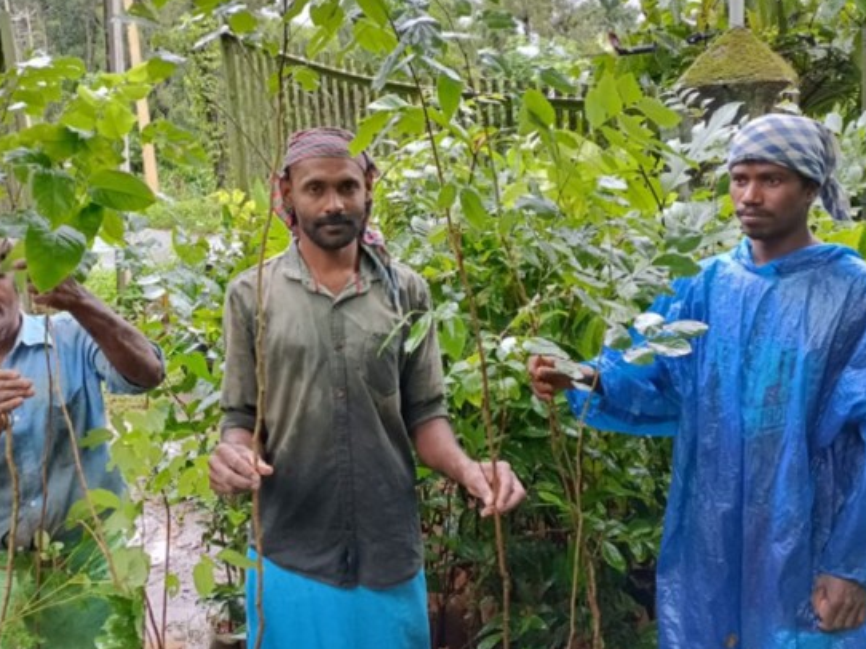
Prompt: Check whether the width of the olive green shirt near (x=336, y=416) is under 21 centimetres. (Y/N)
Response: N

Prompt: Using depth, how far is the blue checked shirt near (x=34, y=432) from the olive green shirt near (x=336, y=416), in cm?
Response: My estimate is 62.9 centimetres.

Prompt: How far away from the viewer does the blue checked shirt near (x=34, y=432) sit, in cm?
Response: 233.5 centimetres, roughly.

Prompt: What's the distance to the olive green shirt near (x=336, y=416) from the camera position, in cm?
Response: It's about 231.7 centimetres away.

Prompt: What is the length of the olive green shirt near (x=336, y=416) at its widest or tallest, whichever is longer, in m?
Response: About 0.721 metres.

